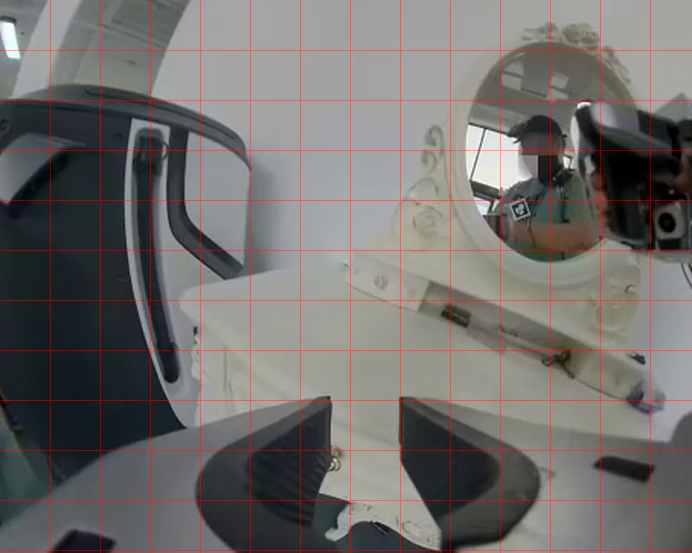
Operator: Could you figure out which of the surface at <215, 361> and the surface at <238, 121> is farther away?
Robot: I'd go with the surface at <238, 121>.
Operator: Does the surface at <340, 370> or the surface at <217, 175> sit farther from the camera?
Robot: The surface at <217, 175> is farther.
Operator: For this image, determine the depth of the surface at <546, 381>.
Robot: About 310 millimeters.
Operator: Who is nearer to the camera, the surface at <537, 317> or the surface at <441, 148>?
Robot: Looks like the surface at <537, 317>.
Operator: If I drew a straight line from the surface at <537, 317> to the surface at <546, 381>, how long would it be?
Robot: Looks like 125 millimeters.
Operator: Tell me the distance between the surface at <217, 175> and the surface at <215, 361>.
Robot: Just about 392 millimeters.
